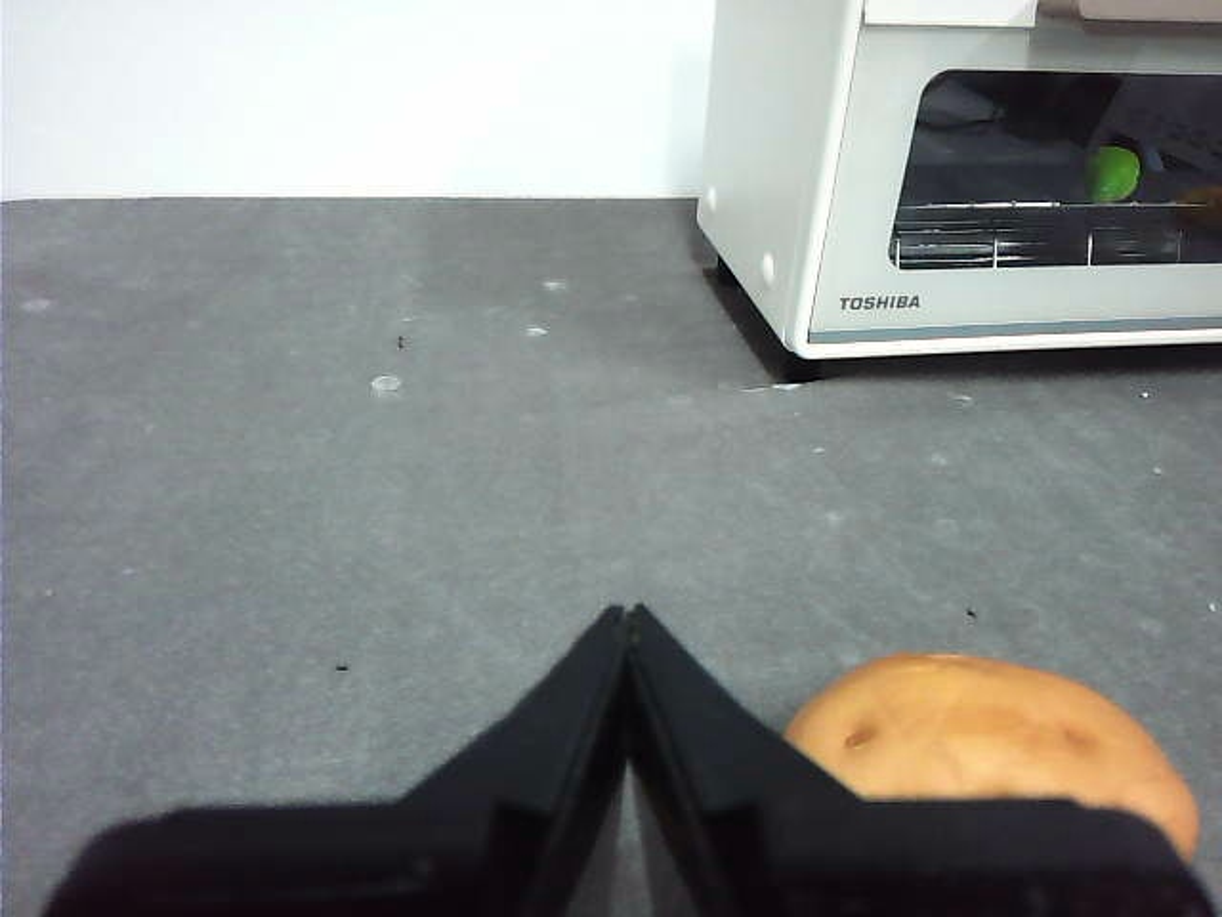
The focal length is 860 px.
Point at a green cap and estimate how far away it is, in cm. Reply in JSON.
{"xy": [1114, 174], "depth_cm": 40.0}
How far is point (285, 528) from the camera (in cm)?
33.0
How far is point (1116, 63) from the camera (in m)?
0.37
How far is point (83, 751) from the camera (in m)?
0.24
